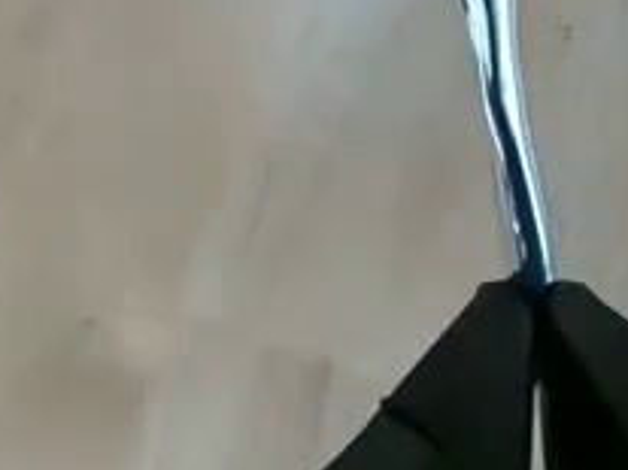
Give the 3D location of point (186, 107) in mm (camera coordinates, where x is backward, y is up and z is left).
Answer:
(-151, 19, 18)

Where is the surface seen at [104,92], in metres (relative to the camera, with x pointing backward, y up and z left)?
(-0.152, 0.022, 0.031)

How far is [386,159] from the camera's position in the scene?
0.148 m

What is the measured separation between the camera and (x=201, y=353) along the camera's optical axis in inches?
6.29

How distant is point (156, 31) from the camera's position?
5.86 inches

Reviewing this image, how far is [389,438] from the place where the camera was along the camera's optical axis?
0.231ft

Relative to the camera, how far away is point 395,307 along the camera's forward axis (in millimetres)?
153

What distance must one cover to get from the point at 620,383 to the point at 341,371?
82mm

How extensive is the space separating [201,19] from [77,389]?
0.204ft

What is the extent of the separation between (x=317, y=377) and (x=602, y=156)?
5.6cm

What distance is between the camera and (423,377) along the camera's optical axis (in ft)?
0.265

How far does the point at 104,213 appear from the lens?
0.157m

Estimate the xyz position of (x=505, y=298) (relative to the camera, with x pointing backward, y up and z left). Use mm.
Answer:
(-99, -6, -20)

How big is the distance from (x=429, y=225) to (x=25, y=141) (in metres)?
0.063

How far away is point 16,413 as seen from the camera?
16.7 cm

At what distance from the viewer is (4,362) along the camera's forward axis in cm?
16.6

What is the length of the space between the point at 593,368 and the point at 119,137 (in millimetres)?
93

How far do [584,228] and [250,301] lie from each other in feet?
0.173
